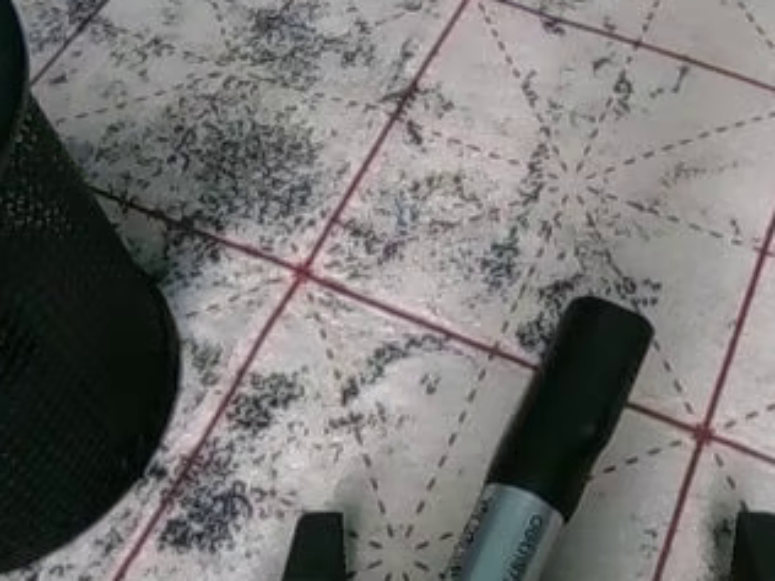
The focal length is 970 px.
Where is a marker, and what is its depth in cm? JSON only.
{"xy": [508, 533], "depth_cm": 18.2}
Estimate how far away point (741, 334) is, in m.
0.219
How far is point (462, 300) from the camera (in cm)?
22.4
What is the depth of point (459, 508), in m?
0.199
